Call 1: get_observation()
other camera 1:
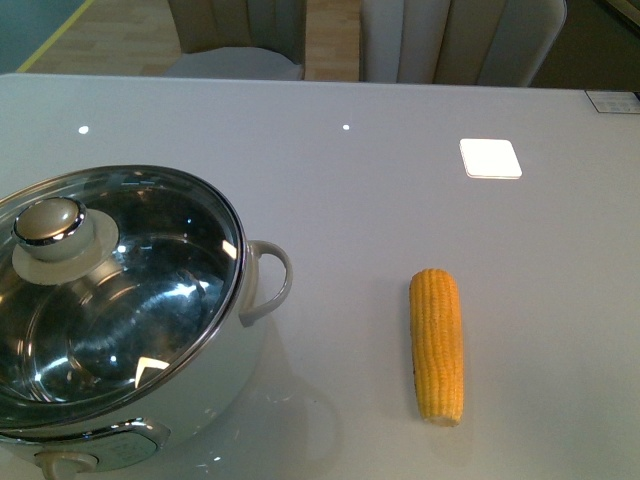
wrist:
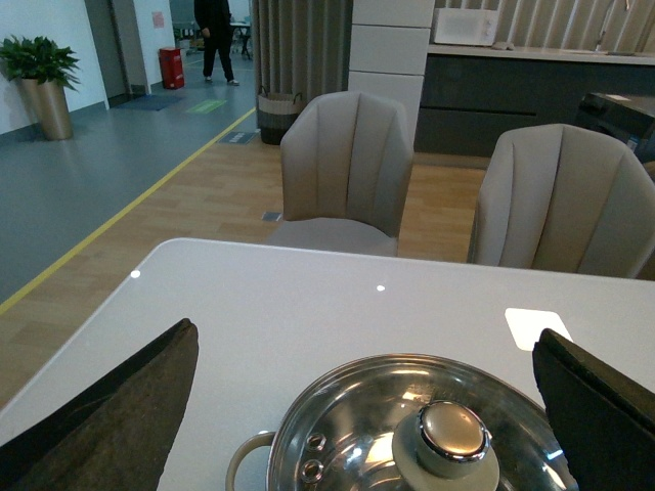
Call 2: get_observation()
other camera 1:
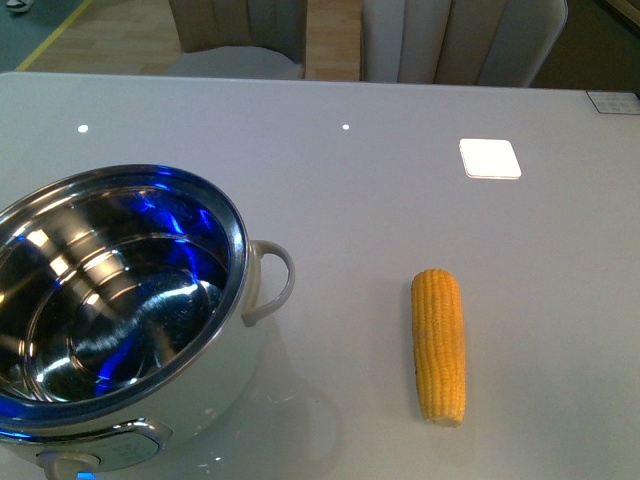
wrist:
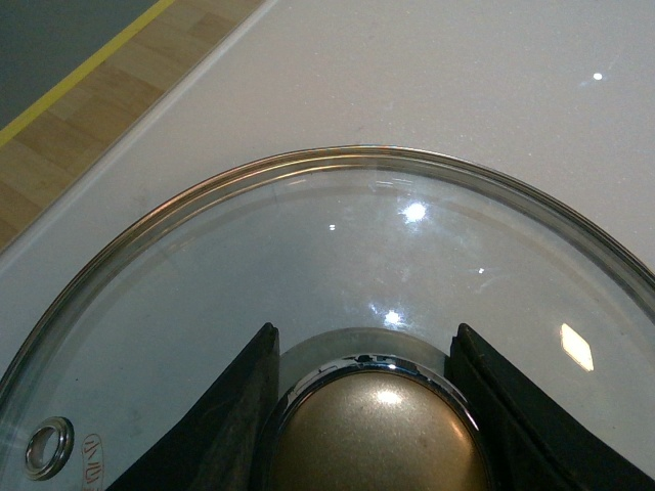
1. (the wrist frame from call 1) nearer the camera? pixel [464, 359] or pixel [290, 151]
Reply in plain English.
Of pixel [290, 151] and pixel [464, 359], the one nearer the lens is pixel [464, 359].
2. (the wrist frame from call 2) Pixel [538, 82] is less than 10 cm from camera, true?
No.
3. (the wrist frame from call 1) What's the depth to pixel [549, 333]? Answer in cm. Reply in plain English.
The distance from the camera to pixel [549, 333] is 9.7 cm.
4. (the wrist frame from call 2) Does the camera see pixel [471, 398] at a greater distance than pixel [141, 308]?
No.
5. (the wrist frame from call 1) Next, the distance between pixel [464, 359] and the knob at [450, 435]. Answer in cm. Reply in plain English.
A string stretched from pixel [464, 359] to the knob at [450, 435] would measure 34.6 cm.
